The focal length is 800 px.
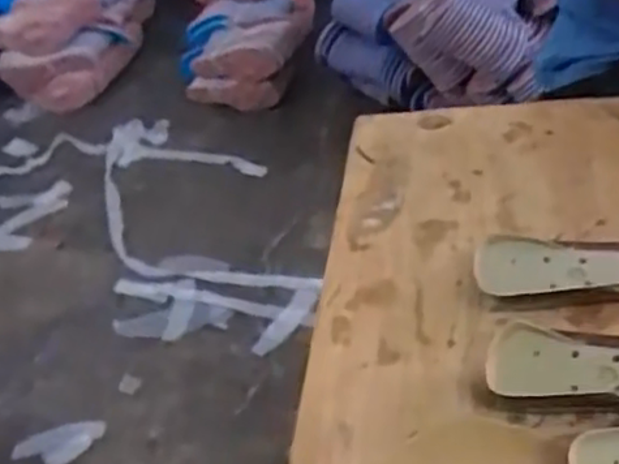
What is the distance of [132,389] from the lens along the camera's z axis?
1.414 meters

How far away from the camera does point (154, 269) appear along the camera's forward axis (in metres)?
1.600

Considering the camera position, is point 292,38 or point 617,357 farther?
point 292,38

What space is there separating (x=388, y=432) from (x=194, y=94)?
1654 millimetres

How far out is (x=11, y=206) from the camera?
73.48 inches

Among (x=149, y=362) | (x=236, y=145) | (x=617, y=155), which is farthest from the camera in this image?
(x=236, y=145)

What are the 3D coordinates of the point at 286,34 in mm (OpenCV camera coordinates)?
(-53, -468, 1924)

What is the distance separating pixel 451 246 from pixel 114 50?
1.704 m

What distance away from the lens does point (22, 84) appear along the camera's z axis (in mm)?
2084

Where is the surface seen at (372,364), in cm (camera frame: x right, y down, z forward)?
(3.4, 7.0, 43.3)

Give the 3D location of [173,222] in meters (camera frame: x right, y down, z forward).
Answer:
(-0.290, -0.023, 1.860)

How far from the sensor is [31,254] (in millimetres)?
1724

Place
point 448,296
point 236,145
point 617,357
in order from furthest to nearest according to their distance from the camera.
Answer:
1. point 236,145
2. point 448,296
3. point 617,357

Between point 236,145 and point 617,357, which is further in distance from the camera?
point 236,145

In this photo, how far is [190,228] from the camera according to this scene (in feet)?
6.080

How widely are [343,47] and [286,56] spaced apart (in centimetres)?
15.0

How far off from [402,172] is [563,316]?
16.4 cm

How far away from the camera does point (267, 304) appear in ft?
4.854

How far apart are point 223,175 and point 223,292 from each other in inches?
15.98

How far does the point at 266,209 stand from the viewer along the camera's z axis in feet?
5.975

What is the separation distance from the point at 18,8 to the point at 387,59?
93.2 cm

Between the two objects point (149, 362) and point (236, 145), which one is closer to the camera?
point (149, 362)

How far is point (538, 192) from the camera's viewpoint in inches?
20.01
